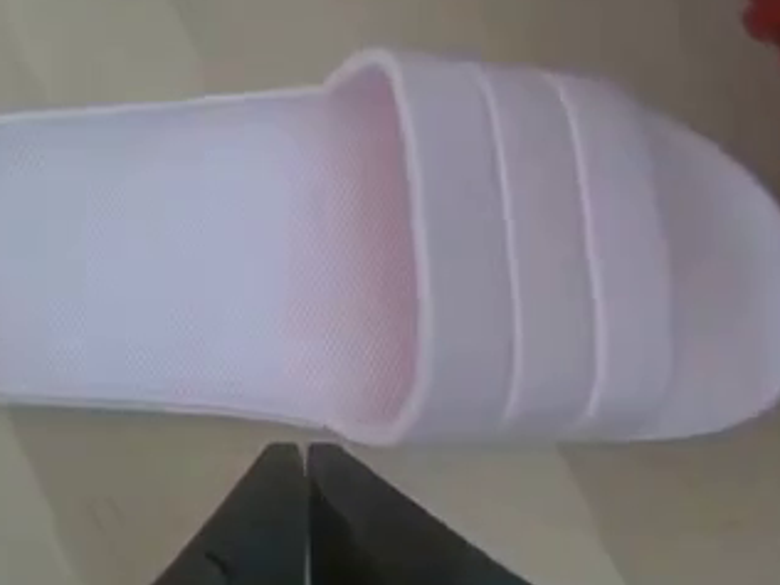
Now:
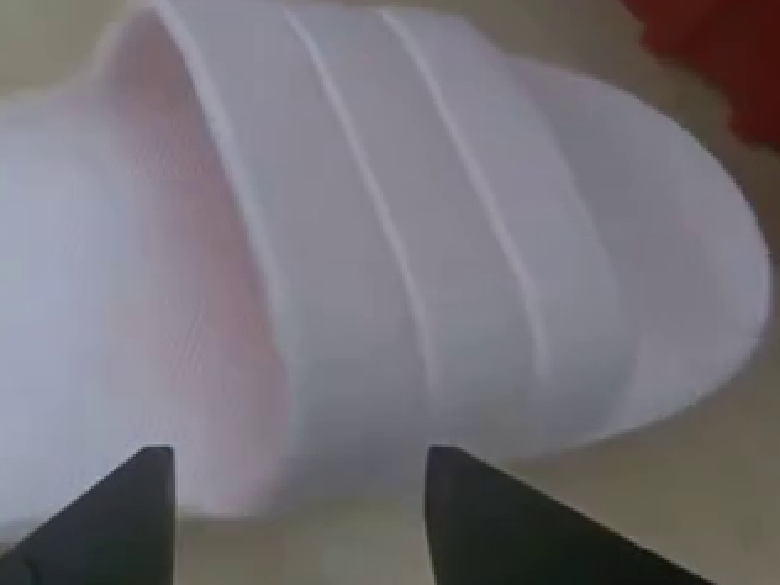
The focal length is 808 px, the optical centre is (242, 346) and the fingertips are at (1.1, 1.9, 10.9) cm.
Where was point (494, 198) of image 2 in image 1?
[603, 269]
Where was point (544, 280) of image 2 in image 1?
[619, 336]
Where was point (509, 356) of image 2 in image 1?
[575, 384]
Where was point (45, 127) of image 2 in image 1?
[284, 124]
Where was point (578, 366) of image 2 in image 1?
[621, 401]
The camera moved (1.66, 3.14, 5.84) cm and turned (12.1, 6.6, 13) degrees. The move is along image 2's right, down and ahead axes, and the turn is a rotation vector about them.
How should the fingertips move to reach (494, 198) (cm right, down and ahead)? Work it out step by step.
In image 1: (603, 269)
Lens distortion: small
With the camera's turn undone = (603, 269) rotated by (-12.1, -6.6, -13) degrees = (489, 373)
Shift in y = 373 - 198 = 175 px
Pixels from centre = 373 - 346 = 27 px
Depth = (focal length * move down - pixels from centre * move ahead) / shift = (808 * 3.14 - 27 * 5.84) / 175 = (2537.12 - 157.68) / 175 = 2379.44 / 175 = 13.6 cm
Right of the camera = (x - centre x) * depth / focal length = (494 - 242) * 13.6 / 808 = 4.2 cm
Down from the camera = (y - centre y) * depth / focal length = (198 - 346) * 13.6 / 808 = -2.5 cm
From the fingertips = (right, down, depth) - fingertips = (4.2, -2.5, 13.6) - (1.1, 1.9, 10.9) = (3.1, -4.4, 2.7) cm
If I closed now, would that point be between the fingertips? no
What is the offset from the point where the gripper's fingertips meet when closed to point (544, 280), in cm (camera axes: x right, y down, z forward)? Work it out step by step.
In image 1: (619, 336)
Lens distortion: small
With the camera's turn undone = (619, 336) rotated by (-12.1, -6.6, -13) degrees = (522, 432)
Shift in y = 432 - 280 = 152 px
Pixels from centre = 432 - 346 = 86 px
Depth = (focal length * move down - pixels from centre * move ahead) / shift = (808 * 3.14 - 86 * 5.84) / 152 = (2537.12 - 502.24) / 152 = 2034.88 / 152 = 13.4 cm
Right of the camera = (x - centre x) * depth / focal length = (544 - 242) * 13.4 / 808 = 5.0 cm
Down from the camera = (y - centre y) * depth / focal length = (280 - 346) * 13.4 / 808 = -1.1 cm
From the fingertips = (right, down, depth) - fingertips = (5.0, -1.1, 13.4) - (1.1, 1.9, 10.9) = (3.9, -3.0, 2.5) cm
If I closed now, would that point be between the fingertips? no
